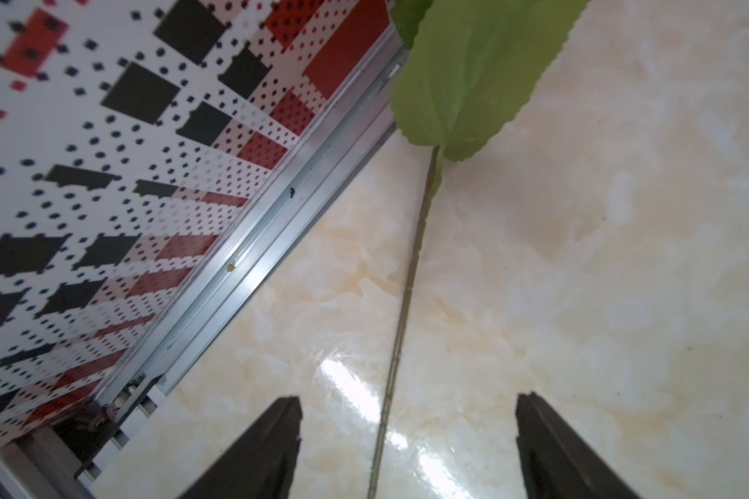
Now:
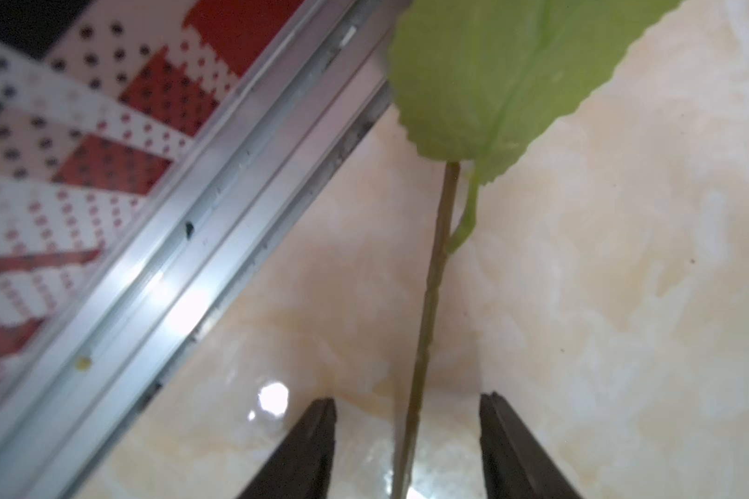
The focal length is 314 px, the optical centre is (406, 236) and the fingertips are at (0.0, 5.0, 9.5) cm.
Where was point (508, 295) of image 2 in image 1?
[472, 231]
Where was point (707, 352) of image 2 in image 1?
[612, 282]
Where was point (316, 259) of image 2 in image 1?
[361, 201]
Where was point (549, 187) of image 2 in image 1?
[502, 166]
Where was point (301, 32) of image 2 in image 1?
[364, 70]
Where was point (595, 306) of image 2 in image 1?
[530, 243]
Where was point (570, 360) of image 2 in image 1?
[511, 275]
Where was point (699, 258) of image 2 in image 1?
[608, 217]
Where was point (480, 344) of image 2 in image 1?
[452, 258]
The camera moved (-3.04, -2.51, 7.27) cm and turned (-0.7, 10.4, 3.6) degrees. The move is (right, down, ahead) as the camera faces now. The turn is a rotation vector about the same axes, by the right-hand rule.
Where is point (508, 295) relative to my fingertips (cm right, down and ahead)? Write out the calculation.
In image 1: (472, 231)
Lens distortion: small
Corrected for the turn = (472, 231) rotated by (0.7, -10.4, -3.6) degrees = (414, 225)
Parallax in x = 414 - 508 = -94 px
Pixels from centre = 414 - 406 = 8 px
Depth = (focal length · move right - pixels from centre · move ahead) / parallax = (314 · (-3.04) - 8 · 7.27) / (-94) = (-954.56 - 58.16) / (-94) = -1012.72 / (-94) = 10.8 cm
Right of the camera = (x - centre x) · depth / focal length = (508 - 406) · 10.8 / 314 = 3.5 cm
Down from the camera = (y - centre y) · depth / focal length = (295 - 236) · 10.8 / 314 = 2.0 cm
From the fingertips = (right, down, depth) - fingertips = (3.5, 2.0, 10.8) - (0.0, 5.0, 9.5) = (3.5, -3.0, 1.3) cm
If I closed now, would that point be between the fingertips? no
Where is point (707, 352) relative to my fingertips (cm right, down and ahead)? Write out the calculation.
In image 1: (612, 282)
Lens distortion: small
Corrected for the turn = (612, 282) rotated by (0.7, -10.4, -3.6) degrees = (540, 264)
Parallax in x = 540 - 707 = -167 px
Pixels from centre = 540 - 406 = 134 px
Depth = (focal length · move right - pixels from centre · move ahead) / parallax = (314 · (-3.04) - 134 · 7.27) / (-167) = (-954.56 - 974.18) / (-167) = -1928.74 / (-167) = 11.5 cm
Right of the camera ≈ 11.1 cm
Down from the camera ≈ 4.1 cm
From the fingertips = (right, down, depth) - fingertips = (11.1, 4.1, 11.5) - (0.0, 5.0, 9.5) = (11.1, -0.9, 2.0) cm
If I closed now, would that point be between the fingertips? no
